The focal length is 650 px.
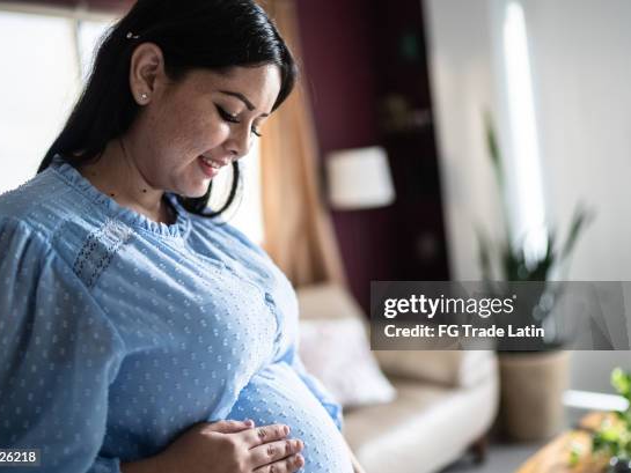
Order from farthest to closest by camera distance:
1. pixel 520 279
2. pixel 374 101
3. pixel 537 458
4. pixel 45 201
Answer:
pixel 374 101 > pixel 520 279 > pixel 537 458 > pixel 45 201

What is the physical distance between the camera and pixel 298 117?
3062mm

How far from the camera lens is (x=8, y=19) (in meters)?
2.12

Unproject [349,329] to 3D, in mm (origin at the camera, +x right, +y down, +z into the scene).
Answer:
(129, 355, 2496)

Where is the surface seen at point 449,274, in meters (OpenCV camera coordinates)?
(0.72, 0.21, 3.52)

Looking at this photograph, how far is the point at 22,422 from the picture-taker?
0.67 metres

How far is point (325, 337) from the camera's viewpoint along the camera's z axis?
2.40 metres

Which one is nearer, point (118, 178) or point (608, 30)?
point (118, 178)

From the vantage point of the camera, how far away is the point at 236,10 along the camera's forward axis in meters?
0.81

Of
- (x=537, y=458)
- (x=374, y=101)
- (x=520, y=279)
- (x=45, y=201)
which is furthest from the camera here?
(x=374, y=101)

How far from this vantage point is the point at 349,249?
356 centimetres

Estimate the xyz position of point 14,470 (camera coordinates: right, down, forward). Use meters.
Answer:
(-0.30, 0.24, 0.65)

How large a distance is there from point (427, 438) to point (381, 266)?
1620mm

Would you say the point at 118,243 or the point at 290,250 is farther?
the point at 290,250

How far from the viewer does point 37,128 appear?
225 centimetres

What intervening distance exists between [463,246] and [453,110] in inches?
27.2

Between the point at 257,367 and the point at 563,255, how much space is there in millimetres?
2213

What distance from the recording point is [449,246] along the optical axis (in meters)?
3.51

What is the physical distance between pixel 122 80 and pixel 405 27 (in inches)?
117

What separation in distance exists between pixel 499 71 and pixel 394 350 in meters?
1.46

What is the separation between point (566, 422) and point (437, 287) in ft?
5.06

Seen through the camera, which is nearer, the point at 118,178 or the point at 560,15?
the point at 118,178

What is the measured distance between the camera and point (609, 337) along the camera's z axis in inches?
72.2
